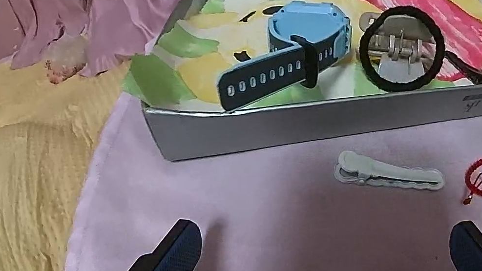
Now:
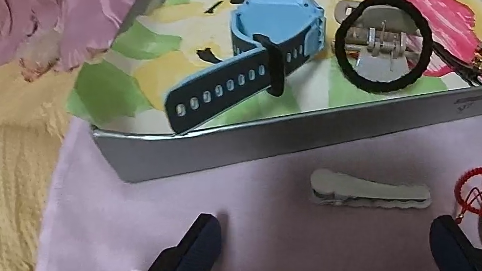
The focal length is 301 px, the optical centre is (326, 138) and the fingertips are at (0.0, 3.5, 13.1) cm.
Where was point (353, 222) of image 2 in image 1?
[373, 198]
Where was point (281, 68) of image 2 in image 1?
[315, 63]
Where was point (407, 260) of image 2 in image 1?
[421, 233]
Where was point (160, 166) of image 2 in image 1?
[201, 146]
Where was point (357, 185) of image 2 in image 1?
[378, 166]
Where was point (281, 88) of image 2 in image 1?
[314, 81]
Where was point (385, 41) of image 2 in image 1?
[403, 47]
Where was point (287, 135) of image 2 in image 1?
[317, 122]
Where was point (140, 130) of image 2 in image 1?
[189, 109]
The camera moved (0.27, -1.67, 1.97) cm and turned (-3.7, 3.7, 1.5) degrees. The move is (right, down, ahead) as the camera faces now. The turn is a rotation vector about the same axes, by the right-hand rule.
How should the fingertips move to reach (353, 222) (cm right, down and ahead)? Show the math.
In image 1: (373, 198)
Lens distortion: small
With the camera's turn undone = (373, 198) rotated by (3.7, -3.7, -1.5) degrees = (354, 177)
Parallax in y = 177 - 222 = -45 px
Pixels from centre = 177 - 138 = 39 px
Depth = (focal length * move down - pixels from centre * move ahead) / parallax = (301 * (-1.67) - 39 * 1.97) / (-45) = (-502.67 - 76.83) / (-45) = -579.5 / (-45) = 12.9 cm
Right of the camera = (x - centre x) * depth / focal length = (353 - 326) * 12.9 / 301 = 1.2 cm
Down from the camera = (y - centre y) * depth / focal length = (222 - 138) * 12.9 / 301 = 3.6 cm
From the fingertips = (right, down, depth) - fingertips = (1.2, 3.6, 12.9) - (0.0, 3.5, 13.1) = (1.2, 0.1, -0.2) cm
Is that point where the fingertips would close? yes
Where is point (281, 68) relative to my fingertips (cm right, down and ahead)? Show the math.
In image 1: (315, 63)
Lens distortion: small
With the camera's turn undone = (315, 63) rotated by (3.7, -3.7, -1.5) degrees = (293, 42)
Parallax in y = 42 - 68 = -26 px
Pixels from centre = 42 - 138 = -96 px
Depth = (focal length * move down - pixels from centre * move ahead) / parallax = (301 * (-1.67) - (-96) * 1.97) / (-26) = (-502.67 - (-189.12)) / (-26) = -313.55 / (-26) = 12.1 cm
Right of the camera = (x - centre x) * depth / focal length = (281 - 326) * 12.1 / 301 = -1.8 cm
Down from the camera = (y - centre y) * depth / focal length = (68 - 138) * 12.1 / 301 = -2.8 cm
From the fingertips = (right, down, depth) - fingertips = (-1.8, -2.8, 12.1) - (0.0, 3.5, 13.1) = (-1.8, -6.3, -1.0) cm
Is that point where the fingertips would close? no
